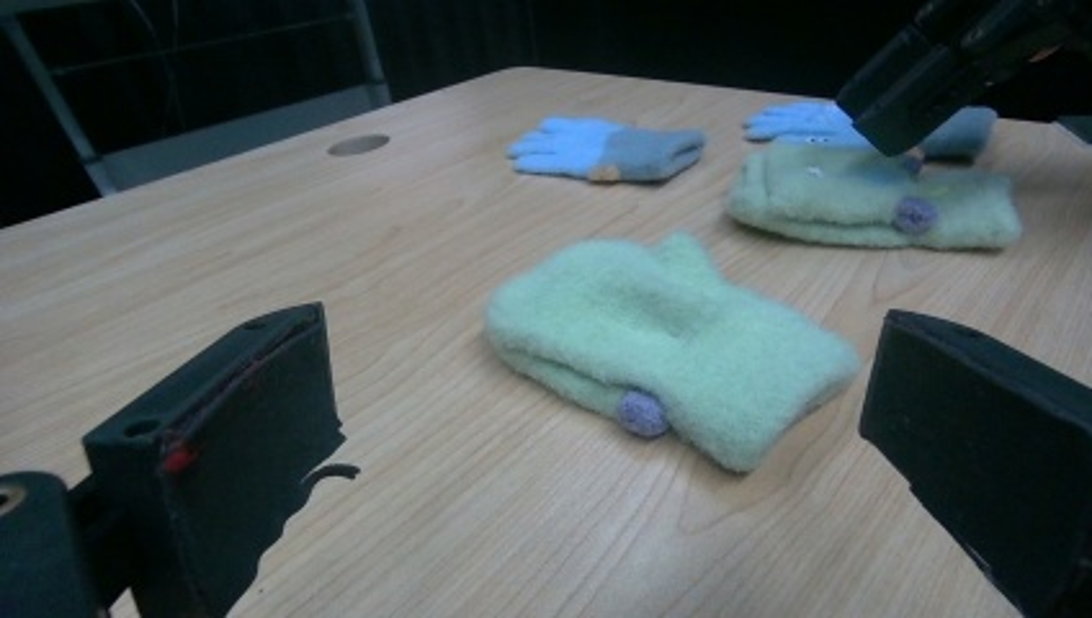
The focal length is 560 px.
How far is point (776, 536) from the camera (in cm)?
14.0
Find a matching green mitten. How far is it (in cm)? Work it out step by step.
Position in the image: (658, 343)
Endpoints: (537, 268), (802, 412)
Size in the image = √((802 - 537)² + (412 - 268)²) = 302 px
Physical size ≈ 10.1 cm
Depth = focal length × physical size / size in the image = 560 × 10.1 / 302 = 18.7 cm
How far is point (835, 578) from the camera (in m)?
0.130
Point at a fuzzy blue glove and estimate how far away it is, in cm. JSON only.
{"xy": [601, 150], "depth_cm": 34.7}
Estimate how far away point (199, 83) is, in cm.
141.9
